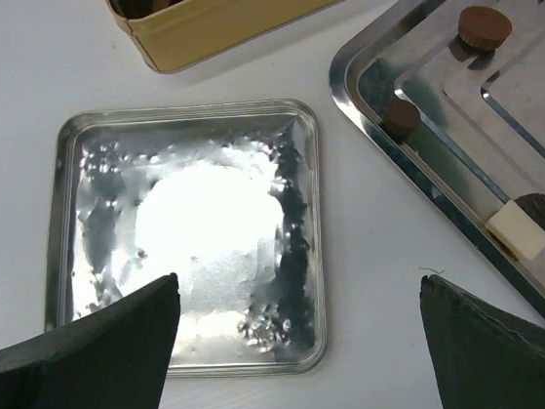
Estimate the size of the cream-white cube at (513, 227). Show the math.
Physical size: about 3.5 cm
Opposite edges: (497, 212), (539, 252)
Apparent size = sqrt((539 - 497)^2 + (252 - 212)^2) = 58 px
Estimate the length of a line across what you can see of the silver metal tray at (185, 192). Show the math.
Physical size: about 18.9 cm
Opposite edges: (48, 246), (319, 235)
Apparent size = sqrt((319 - 48)^2 + (246 - 235)^2) = 271 px
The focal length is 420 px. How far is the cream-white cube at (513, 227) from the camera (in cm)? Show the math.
Distance from the camera = focal length * physical size / apparent size = 420 * 3.5 / 58 = 25.3 cm
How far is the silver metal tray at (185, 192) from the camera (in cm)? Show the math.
Distance from the camera = focal length * physical size / apparent size = 420 * 18.9 / 271 = 29.3 cm
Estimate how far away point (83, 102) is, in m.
0.31
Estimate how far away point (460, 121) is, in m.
0.30
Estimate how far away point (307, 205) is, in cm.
29.0
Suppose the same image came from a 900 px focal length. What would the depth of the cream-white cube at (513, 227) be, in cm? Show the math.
Distance from the camera = focal length * physical size / apparent size = 900 * 3.5 / 58 = 54.3 cm
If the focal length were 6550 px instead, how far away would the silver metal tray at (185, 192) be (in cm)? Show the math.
Distance from the camera = focal length * physical size / apparent size = 6550 * 18.9 / 271 = 456.8 cm
